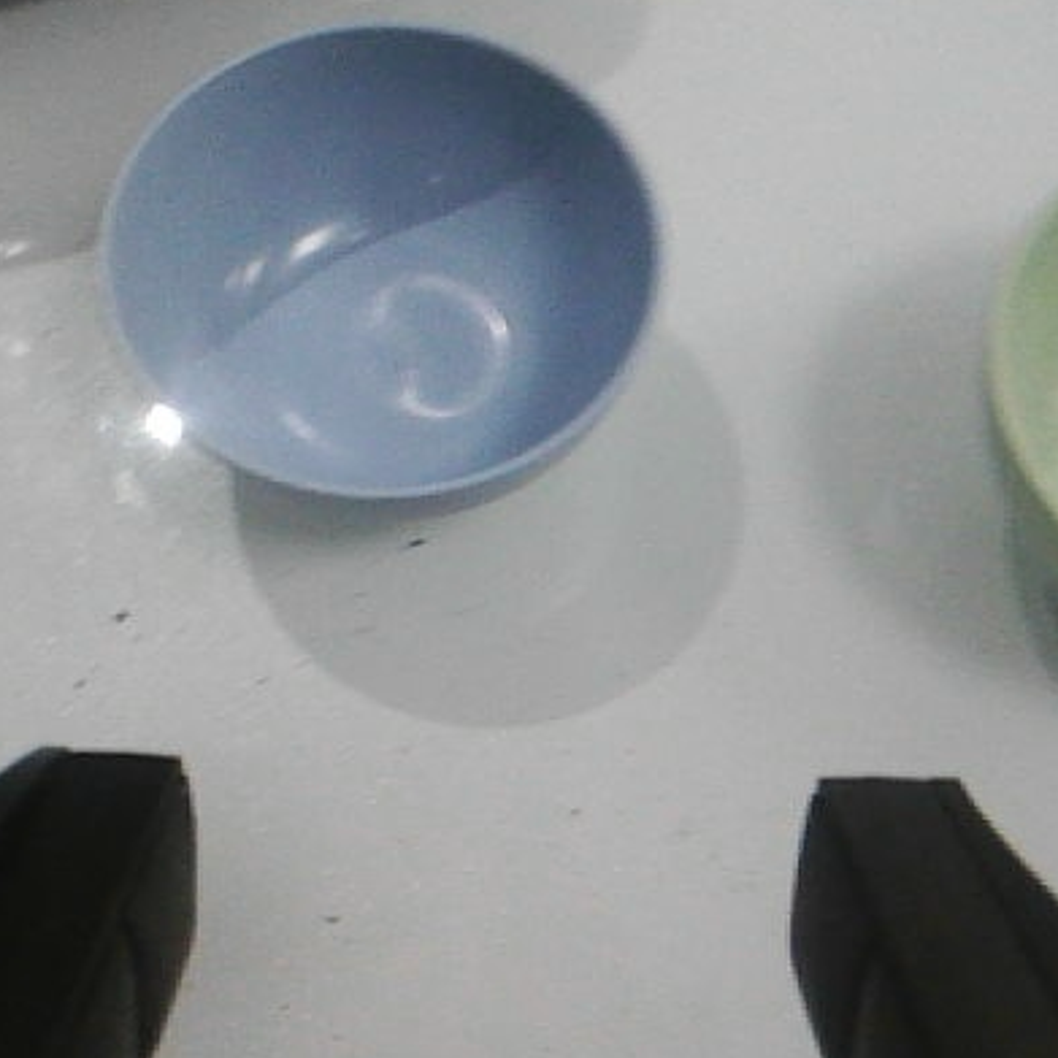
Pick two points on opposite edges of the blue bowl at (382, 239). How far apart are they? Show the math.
Physical span ≈ 13.3 cm
Edges: (104, 262), (656, 262)
Span in the image = 656 - 104 = 552 px
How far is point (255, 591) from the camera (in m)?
0.347
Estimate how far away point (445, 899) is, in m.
0.315
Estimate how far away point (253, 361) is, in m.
0.368
